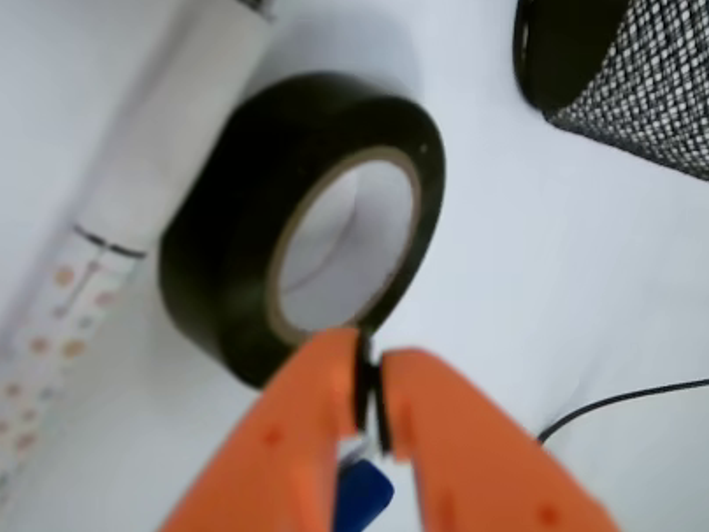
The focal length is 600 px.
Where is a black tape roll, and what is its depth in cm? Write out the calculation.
Pixel: (318, 130)
Opposite edges: (227, 365), (382, 92)
Size in pixels = √((382 - 227)² + (365 - 92)²) = 314 px
True size ≈ 5.5 cm
Depth = focal length × true size / size in pixels = 600 × 5.5 / 314 = 10.5 cm
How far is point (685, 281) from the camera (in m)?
0.63
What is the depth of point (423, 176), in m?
0.13
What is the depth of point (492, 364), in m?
0.29
